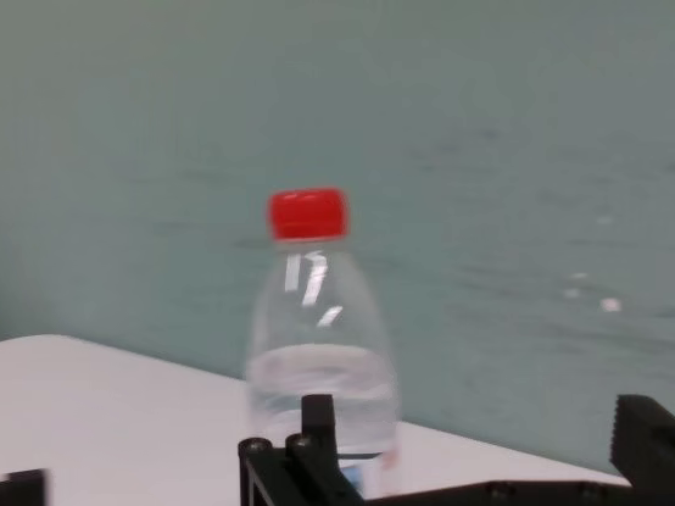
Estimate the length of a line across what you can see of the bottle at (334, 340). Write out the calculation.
Real span ≈ 5.8 cm
Opposite edges: (248, 352), (385, 334)
Apparent span = sqrt((385 - 248)^2 + (352 - 334)^2) = 138 px
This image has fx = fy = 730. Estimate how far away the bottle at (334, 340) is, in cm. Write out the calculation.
Distance = focal length * real span / apparent span = 730 * 5.8 / 138 = 30.7 cm
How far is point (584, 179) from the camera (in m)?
0.50
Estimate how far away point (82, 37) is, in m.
0.81
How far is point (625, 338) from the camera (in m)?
0.51
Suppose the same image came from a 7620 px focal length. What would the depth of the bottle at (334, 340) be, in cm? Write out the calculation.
Distance = focal length * real span / apparent span = 7620 * 5.8 / 138 = 320.3 cm
